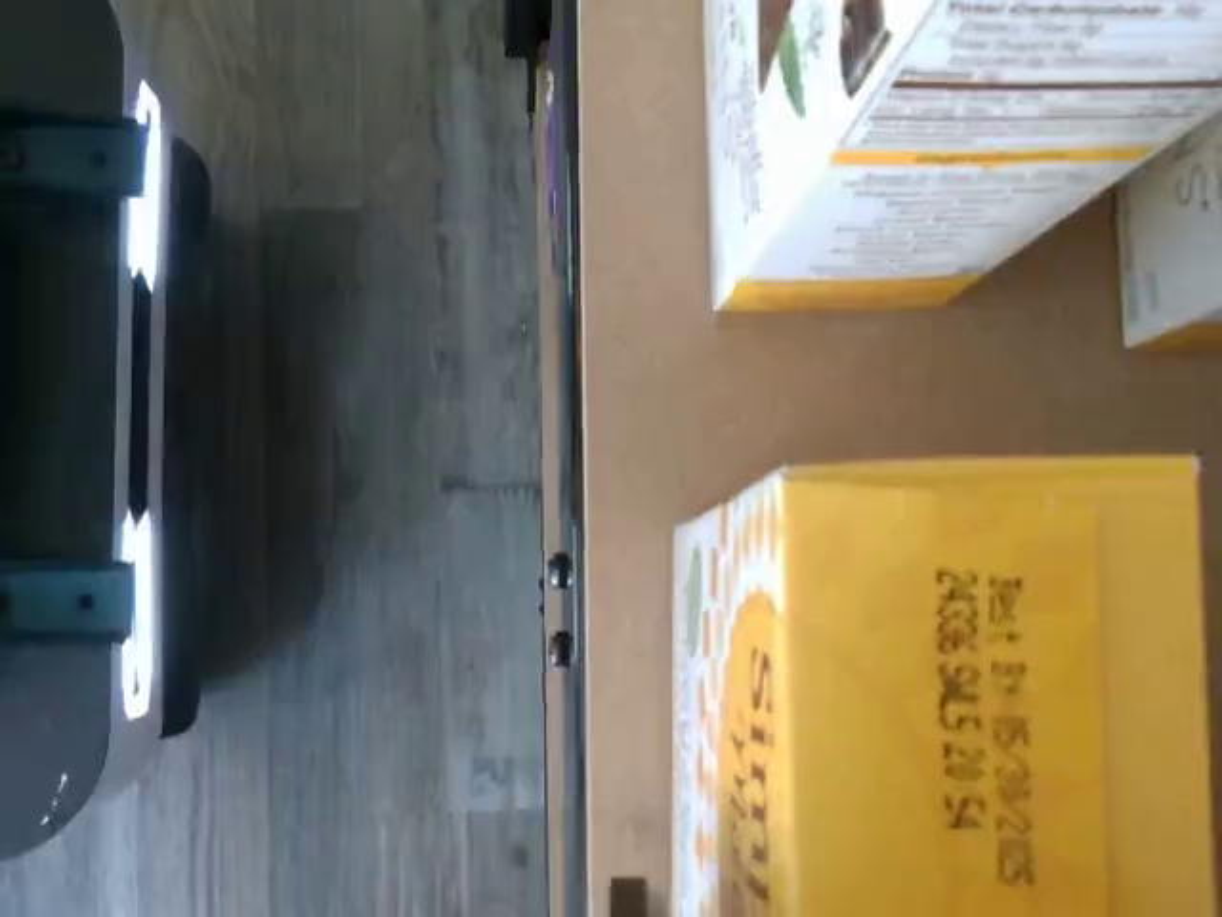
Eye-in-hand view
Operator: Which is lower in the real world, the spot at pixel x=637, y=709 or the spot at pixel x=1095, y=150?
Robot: the spot at pixel x=637, y=709
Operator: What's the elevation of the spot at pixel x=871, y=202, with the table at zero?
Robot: around 7.5cm
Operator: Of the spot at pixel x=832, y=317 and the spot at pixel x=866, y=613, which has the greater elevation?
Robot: the spot at pixel x=866, y=613
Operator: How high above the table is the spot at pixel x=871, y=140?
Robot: around 10.1cm
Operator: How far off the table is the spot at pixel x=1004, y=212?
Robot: around 6.9cm
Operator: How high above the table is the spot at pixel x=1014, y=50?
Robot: around 12.8cm
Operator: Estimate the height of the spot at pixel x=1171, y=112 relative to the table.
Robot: around 11.0cm
